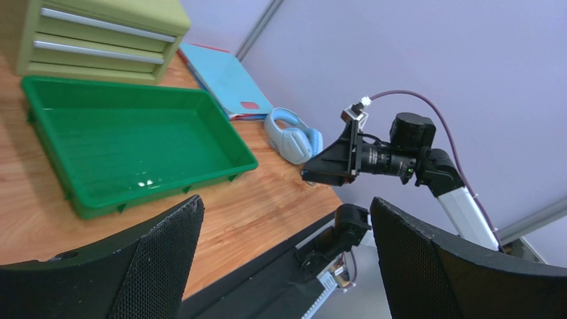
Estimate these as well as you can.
Q: The spot at pixel x=139, y=282 closer than the spot at pixel x=550, y=93?
(A) Yes (B) No
A: (A)
Q: Taking the spot at pixel x=154, y=149 as the closer one, how much farther is the spot at pixel x=541, y=191?
(A) 12.3cm (B) 46.9cm (C) 24.0cm
A: (A)
Q: How far off is the spot at pixel x=338, y=195 from whoever took this picture?
(A) 172.6cm (B) 101.5cm (C) 59.7cm (D) 293.5cm
A: (B)
Q: Estimate the distance between the camera and the spot at pixel x=236, y=191.
(A) 66.0cm (B) 41.4cm (C) 105.2cm (D) 167.6cm
A: (A)
